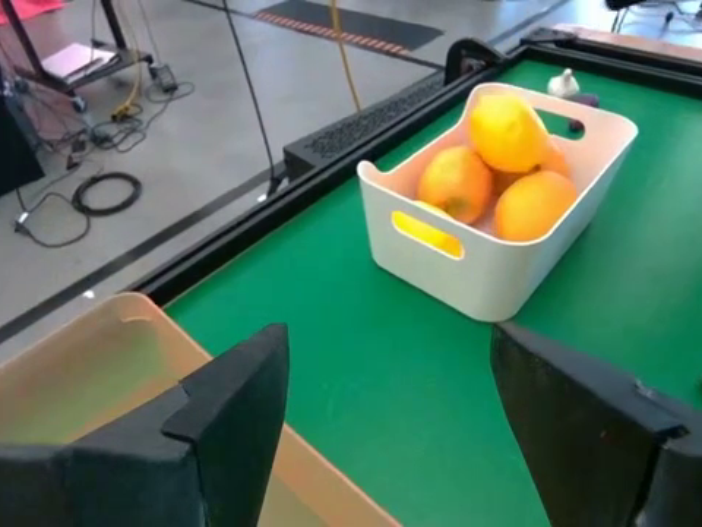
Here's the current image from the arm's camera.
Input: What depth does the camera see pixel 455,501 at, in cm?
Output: 24.7 centimeters
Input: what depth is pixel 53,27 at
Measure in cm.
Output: 316.7 centimeters
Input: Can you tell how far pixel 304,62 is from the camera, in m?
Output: 2.830 meters
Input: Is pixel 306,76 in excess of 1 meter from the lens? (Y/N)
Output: Y
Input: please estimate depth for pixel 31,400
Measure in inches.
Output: 10.0 inches
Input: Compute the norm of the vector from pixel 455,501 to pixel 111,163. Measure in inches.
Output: 90.9 inches
